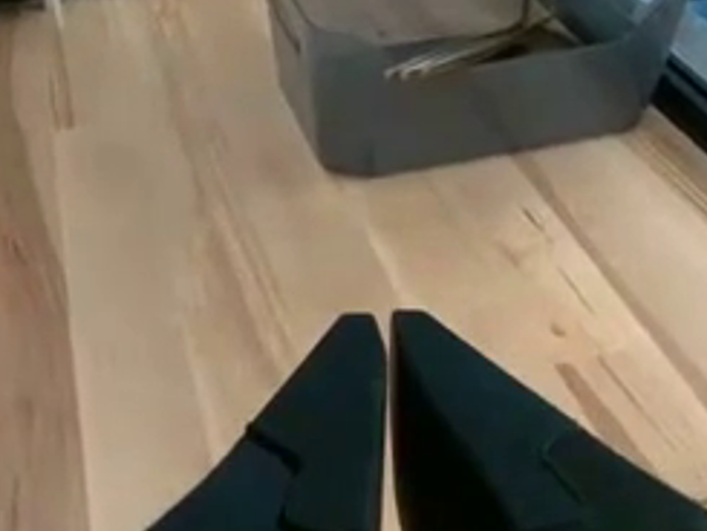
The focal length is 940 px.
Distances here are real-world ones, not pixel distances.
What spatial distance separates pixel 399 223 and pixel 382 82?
6.5 cm

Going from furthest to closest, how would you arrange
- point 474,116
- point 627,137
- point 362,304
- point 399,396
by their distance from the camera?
point 627,137
point 474,116
point 362,304
point 399,396

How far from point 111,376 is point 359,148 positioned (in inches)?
6.49

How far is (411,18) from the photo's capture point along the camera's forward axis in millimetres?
586

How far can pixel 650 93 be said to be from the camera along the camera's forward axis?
48.2cm

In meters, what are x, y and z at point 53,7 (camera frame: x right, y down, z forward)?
(-0.198, -0.170, 0.594)

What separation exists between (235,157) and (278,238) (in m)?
0.069

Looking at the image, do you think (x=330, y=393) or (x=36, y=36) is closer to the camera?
(x=330, y=393)

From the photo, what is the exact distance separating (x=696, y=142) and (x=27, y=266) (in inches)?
13.14

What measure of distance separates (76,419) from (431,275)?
158 mm

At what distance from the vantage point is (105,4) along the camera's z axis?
1.993ft

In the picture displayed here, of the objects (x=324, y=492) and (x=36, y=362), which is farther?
(x=36, y=362)

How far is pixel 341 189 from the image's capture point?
0.453 meters

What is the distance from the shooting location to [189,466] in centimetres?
33.0

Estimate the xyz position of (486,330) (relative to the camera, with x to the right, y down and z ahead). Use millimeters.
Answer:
(53, 25, 383)

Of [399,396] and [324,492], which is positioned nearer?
[324,492]

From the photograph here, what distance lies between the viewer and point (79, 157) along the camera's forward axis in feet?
1.545

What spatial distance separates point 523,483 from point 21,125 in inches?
18.64

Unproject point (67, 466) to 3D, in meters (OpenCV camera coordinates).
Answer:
(-0.100, 0.070, 0.328)

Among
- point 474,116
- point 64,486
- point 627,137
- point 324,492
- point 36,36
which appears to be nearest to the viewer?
point 324,492

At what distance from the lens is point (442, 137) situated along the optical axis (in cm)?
45.5

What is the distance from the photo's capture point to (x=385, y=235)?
428 millimetres

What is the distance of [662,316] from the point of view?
39.1 cm
